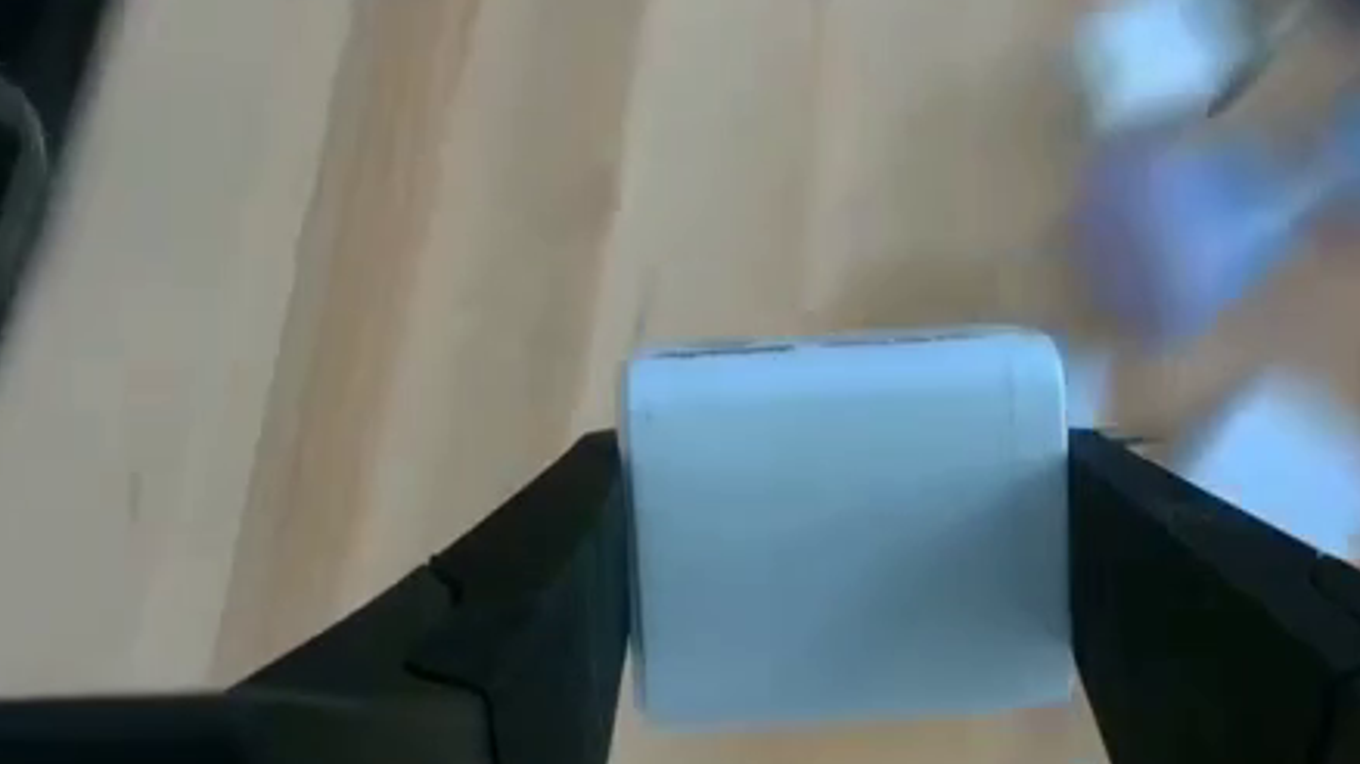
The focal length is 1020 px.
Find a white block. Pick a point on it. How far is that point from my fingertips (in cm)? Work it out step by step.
Where the fingertips would meet: at (862, 486), depth ~ 10.9 cm
White block: at (843, 461), depth ~ 10.0 cm
Ahead = object depth - fingertip depth = 10.0 - 10.9 = -0.9 cm
Right of the fingertips ~ -0.3 cm
Down from the fingertips ~ -0.4 cm
Distance = sqrt(ahead**2 + right**2 + down**2) = sqrt((-0.9)**2 + (-0.3)**2 + (-0.4)**2) = 1.0 cm
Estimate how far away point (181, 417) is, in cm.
23.6
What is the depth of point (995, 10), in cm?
26.1
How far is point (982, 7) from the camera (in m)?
0.261
